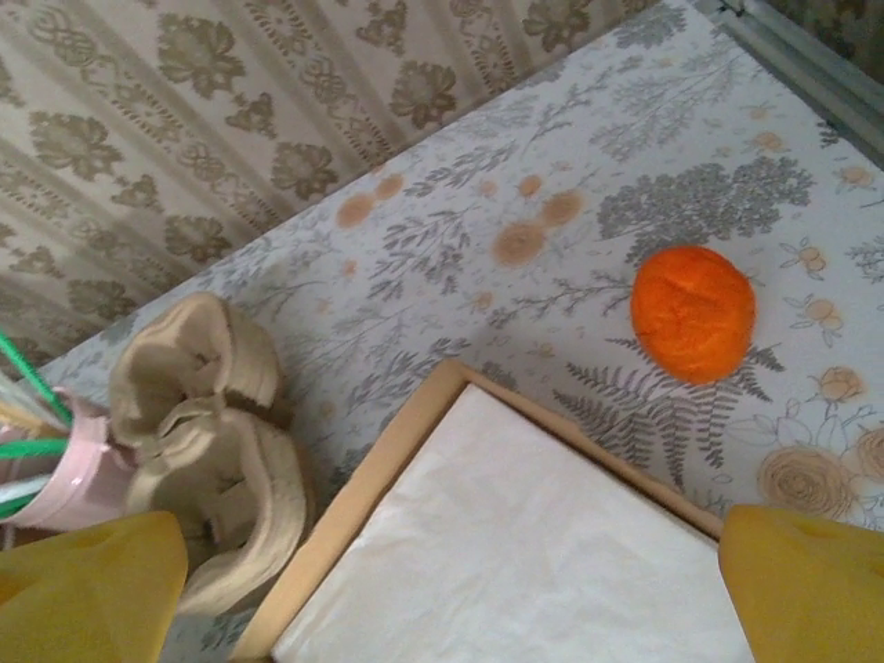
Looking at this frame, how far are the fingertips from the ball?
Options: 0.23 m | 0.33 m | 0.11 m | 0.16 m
0.23 m
